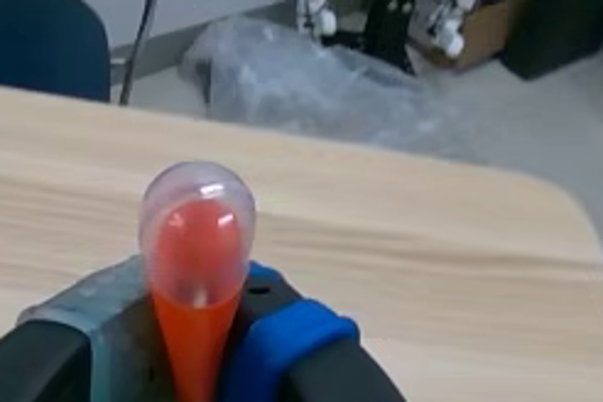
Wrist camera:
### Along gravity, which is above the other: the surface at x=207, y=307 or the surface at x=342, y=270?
surface at x=207, y=307

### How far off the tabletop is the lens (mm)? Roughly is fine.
346

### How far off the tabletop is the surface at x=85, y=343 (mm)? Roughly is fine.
268

